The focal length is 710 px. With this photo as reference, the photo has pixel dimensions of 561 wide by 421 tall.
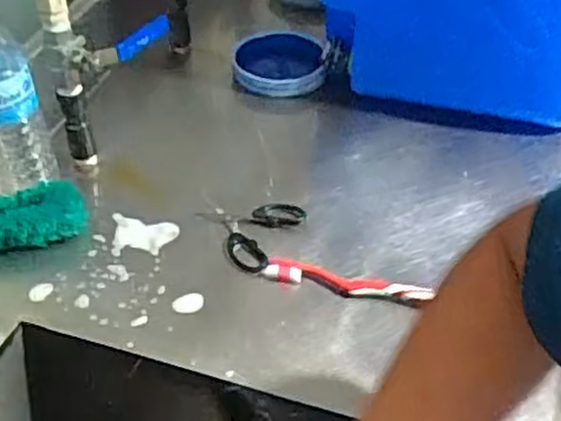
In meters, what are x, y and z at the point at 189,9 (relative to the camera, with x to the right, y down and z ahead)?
(-0.120, -0.266, 0.933)

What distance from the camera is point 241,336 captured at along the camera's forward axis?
609 millimetres

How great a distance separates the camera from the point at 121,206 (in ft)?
2.331

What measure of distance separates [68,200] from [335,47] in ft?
1.178

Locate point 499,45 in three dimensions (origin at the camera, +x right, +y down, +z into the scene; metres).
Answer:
(0.240, -0.181, 0.771)

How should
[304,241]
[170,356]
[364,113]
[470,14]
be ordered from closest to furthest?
[170,356] < [304,241] < [470,14] < [364,113]

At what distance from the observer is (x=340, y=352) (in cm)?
60.5

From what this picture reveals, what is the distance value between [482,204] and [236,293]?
27.6 centimetres

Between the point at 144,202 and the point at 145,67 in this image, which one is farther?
the point at 145,67

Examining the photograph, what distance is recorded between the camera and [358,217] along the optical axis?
2.354ft

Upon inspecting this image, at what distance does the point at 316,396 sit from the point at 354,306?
0.099 meters

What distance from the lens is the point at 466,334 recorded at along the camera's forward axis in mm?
404

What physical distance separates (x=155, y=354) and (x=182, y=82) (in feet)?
1.357

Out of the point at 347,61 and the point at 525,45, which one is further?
the point at 347,61

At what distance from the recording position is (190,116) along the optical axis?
941 mm

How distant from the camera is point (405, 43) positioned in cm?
83.8

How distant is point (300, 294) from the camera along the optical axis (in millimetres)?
643

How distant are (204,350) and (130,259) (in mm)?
127

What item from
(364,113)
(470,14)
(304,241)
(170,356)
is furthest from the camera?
(364,113)

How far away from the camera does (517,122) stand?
2.680 ft

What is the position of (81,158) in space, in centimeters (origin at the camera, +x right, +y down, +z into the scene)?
(-21.0, -5.5, 75.8)

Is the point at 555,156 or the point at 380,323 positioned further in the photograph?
the point at 555,156

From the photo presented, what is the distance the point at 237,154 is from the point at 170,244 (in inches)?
14.23
